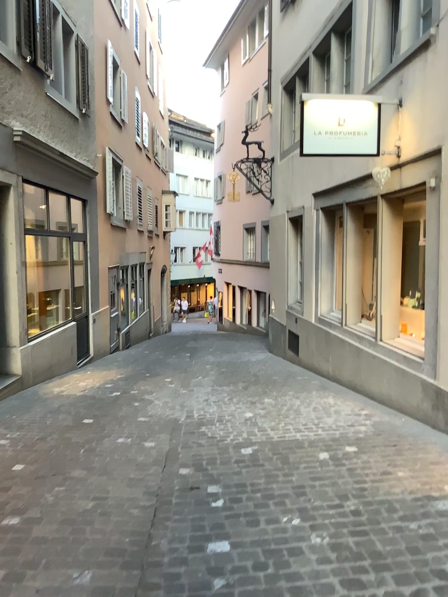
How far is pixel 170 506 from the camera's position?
2971 millimetres

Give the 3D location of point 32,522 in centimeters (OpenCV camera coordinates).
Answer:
(-104, 126, 270)

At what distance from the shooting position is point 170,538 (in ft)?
8.49

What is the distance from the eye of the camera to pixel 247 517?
2.80m

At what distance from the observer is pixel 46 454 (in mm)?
3789

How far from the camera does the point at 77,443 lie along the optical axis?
409cm

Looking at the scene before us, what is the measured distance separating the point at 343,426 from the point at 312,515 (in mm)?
1863

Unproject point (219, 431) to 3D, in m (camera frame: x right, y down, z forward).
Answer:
(-0.03, 1.27, 4.50)

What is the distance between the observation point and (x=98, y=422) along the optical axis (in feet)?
15.6

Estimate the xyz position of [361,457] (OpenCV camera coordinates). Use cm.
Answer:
(104, 125, 372)

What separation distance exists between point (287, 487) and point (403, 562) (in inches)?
39.6

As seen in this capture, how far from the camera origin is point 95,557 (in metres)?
2.38

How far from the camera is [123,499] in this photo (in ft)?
10.00

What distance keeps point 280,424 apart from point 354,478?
1407 mm

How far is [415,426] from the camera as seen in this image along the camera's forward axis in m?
4.48
